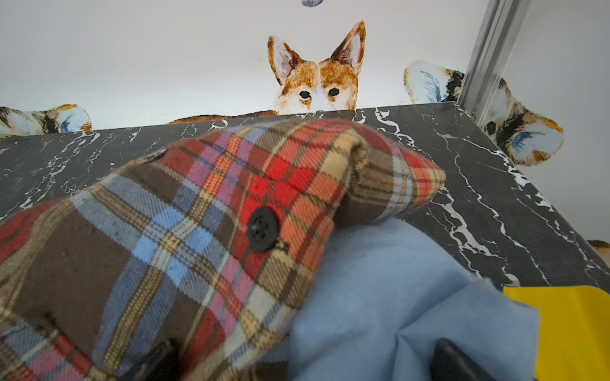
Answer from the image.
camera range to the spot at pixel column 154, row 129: 423 millimeters
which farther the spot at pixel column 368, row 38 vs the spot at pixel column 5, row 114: the spot at pixel column 5, row 114
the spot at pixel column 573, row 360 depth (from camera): 155 millimeters
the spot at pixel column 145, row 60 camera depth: 410 millimeters
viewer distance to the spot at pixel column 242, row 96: 443 millimeters
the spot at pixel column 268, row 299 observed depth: 79 millimeters
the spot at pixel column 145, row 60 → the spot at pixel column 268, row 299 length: 456 millimeters
